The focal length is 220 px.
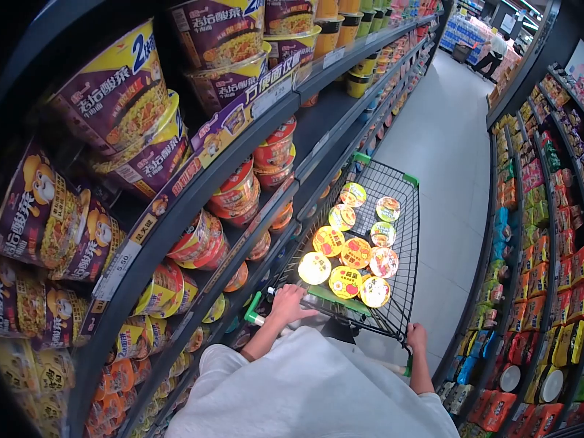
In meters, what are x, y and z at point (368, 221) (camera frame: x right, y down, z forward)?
(0.429, 0.010, 1.200)

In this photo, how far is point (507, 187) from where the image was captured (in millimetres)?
1469

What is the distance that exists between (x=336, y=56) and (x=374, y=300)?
0.883 meters

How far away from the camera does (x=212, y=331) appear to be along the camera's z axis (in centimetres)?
73.2

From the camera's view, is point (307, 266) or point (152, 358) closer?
point (152, 358)

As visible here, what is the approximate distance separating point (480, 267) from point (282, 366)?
2021 mm

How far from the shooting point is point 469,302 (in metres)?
1.317

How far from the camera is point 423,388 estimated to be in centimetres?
34.9

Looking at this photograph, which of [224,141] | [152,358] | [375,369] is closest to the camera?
[224,141]

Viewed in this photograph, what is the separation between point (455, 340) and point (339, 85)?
196.2 centimetres

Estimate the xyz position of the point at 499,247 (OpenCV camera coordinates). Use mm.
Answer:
(1815, 237, 1316)

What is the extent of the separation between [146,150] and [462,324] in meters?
2.075

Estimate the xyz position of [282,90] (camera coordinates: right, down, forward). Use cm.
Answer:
(-2.0, -22.2, 34.3)

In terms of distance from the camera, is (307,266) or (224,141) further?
(307,266)

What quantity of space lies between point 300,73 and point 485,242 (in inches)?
86.13

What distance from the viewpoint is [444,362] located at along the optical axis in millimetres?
1159

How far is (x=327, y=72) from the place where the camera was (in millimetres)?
419

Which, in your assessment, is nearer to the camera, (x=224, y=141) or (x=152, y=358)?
(x=224, y=141)

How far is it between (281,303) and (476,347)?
1.509 m

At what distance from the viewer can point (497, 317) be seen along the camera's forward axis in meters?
0.969

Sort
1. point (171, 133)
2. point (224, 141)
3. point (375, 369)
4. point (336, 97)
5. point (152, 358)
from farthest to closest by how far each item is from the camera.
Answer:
point (336, 97) > point (152, 358) > point (375, 369) > point (224, 141) > point (171, 133)

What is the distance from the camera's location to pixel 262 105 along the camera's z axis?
325 millimetres

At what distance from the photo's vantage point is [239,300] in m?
0.824
